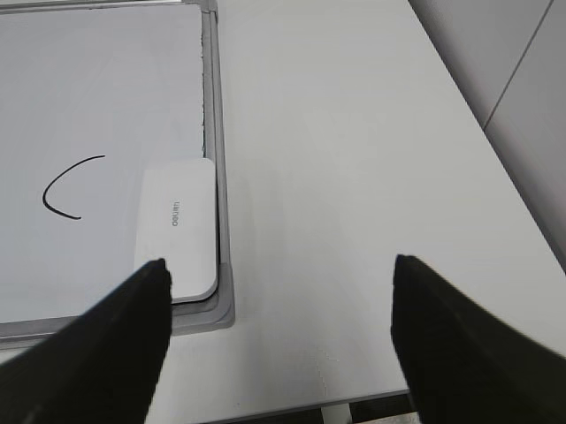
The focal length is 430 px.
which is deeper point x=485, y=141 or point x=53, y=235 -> Point x=485, y=141.
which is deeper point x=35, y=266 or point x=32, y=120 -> Point x=32, y=120.
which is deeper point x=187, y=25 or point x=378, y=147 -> Point x=187, y=25.
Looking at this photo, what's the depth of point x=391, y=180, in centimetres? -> 41.3 cm.
